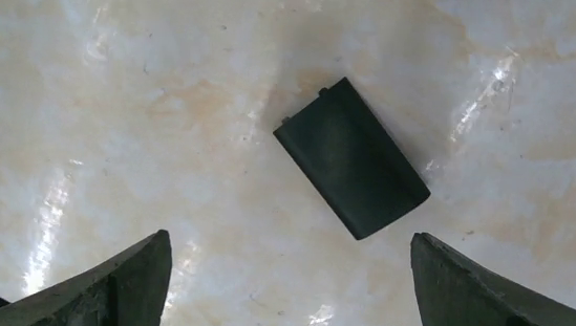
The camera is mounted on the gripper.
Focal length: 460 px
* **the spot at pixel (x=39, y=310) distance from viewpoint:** 84 millimeters.
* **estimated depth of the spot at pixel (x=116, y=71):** 203 millimeters.
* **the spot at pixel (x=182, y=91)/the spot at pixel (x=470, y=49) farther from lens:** The spot at pixel (x=182, y=91).
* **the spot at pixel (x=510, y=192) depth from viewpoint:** 190 millimeters.
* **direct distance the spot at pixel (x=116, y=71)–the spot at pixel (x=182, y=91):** 30 millimeters.
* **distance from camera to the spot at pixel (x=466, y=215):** 198 millimeters.
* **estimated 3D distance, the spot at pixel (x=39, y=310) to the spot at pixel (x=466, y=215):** 169 millimeters.
